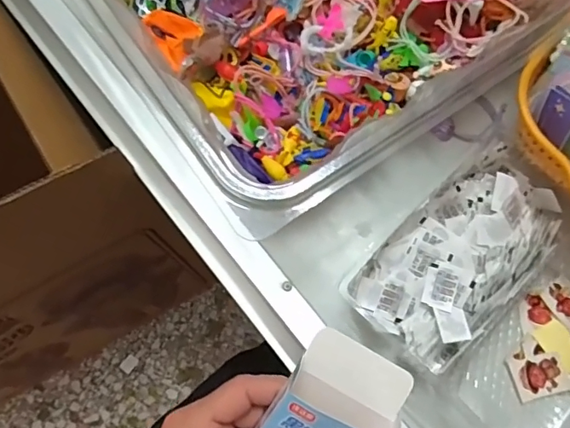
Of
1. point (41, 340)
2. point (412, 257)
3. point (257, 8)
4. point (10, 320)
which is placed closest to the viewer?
point (412, 257)

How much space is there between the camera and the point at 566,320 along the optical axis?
0.394m

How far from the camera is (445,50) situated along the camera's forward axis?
394 millimetres

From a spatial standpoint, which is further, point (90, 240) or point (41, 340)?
point (41, 340)

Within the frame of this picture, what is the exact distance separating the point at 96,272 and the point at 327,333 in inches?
19.08

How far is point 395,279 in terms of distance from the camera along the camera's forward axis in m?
0.383

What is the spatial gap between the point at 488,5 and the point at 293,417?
334mm

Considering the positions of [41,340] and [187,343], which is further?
[187,343]

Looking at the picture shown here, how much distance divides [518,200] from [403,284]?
115 mm

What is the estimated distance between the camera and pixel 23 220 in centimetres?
48.6

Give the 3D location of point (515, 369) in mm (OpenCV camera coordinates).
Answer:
(182, 122, 388)

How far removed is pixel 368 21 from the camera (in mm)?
402

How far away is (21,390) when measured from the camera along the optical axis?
103.0cm

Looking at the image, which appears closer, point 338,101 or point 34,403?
point 338,101

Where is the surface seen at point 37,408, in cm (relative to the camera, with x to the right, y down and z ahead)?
(-49.3, 38.9, 104.4)

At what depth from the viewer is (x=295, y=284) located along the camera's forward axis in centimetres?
41.3

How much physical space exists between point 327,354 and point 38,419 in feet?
3.144

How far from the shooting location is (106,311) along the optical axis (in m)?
0.864

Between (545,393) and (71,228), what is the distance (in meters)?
0.477

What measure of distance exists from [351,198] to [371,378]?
7.33 inches

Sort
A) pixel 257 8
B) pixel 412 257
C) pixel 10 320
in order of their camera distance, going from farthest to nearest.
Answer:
pixel 10 320, pixel 257 8, pixel 412 257

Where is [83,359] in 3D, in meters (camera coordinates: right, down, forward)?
(-0.406, 0.293, 1.050)

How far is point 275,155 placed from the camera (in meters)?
0.397
